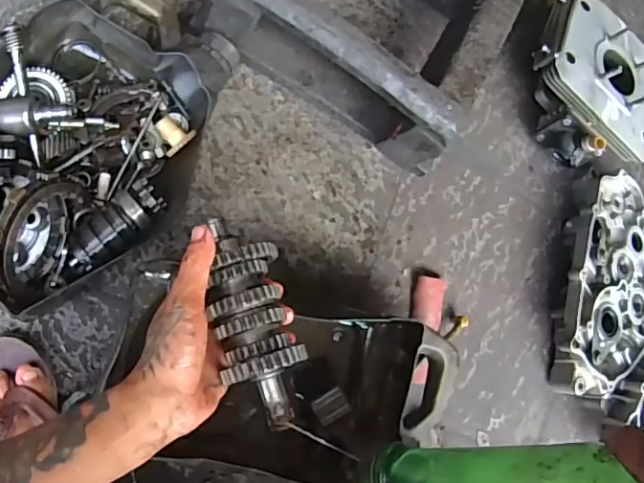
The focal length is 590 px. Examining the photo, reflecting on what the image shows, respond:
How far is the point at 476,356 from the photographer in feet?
2.17

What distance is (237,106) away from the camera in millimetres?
602

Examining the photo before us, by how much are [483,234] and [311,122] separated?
9.46 inches

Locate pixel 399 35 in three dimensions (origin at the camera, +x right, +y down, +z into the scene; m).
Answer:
(0.101, -0.249, 0.682)

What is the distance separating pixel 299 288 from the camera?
1.970ft

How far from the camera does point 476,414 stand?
0.65m

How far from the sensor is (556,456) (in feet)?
0.79

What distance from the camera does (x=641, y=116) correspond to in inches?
25.88

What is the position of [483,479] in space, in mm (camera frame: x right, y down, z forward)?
(81, 110, 259)

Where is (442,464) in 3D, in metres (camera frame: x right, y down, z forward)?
(0.068, 0.116, 0.297)

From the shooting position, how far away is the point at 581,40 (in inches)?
25.08

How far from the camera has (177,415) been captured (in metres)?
0.36

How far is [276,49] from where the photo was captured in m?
0.58
